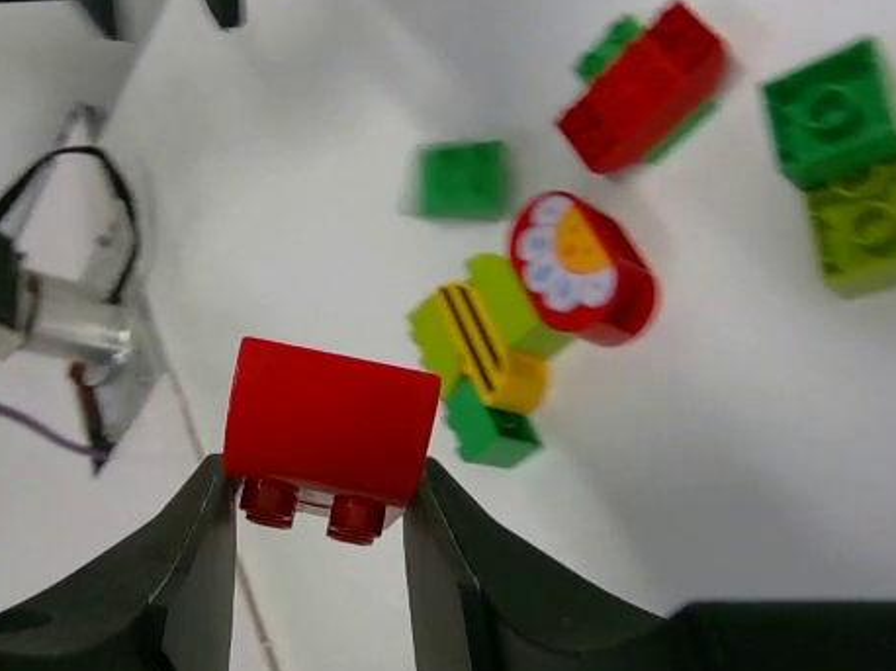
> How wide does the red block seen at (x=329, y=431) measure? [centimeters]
Around 3.1 centimeters across.
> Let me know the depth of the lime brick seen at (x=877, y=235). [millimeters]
It's roughly 228 millimeters from the lens.
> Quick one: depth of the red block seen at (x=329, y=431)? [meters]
0.120 meters from the camera.
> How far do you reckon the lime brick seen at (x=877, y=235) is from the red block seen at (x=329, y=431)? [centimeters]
20.2 centimeters or so.
